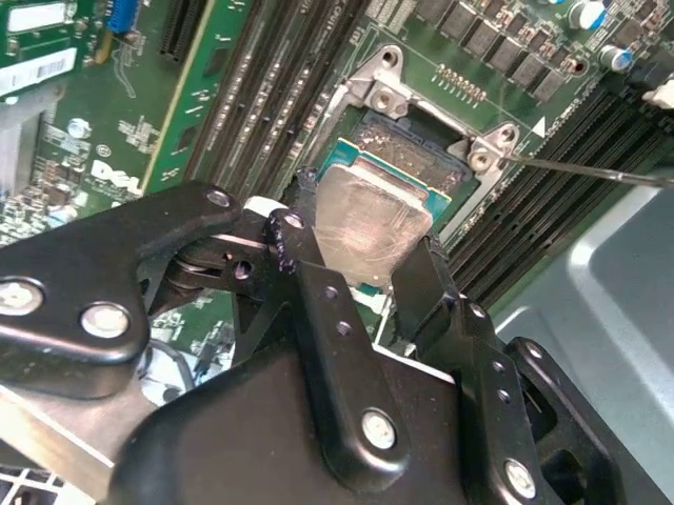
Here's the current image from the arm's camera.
Is it the case that the spot at (444, 431) lies farther from the camera than the spot at (63, 101)?
[A] No
[B] Yes
A
Distance of the spot at (476, 153) from the lens?
[A] 6.4 in
[B] 3.1 in
A
Tell me the distance from the camera to the spot at (150, 103).
[A] 4.0 in
[B] 2.5 in
[C] 6.3 in
C
For the spot at (345, 35) and the spot at (499, 314), which is farther from the camera?
[A] the spot at (345, 35)
[B] the spot at (499, 314)
B
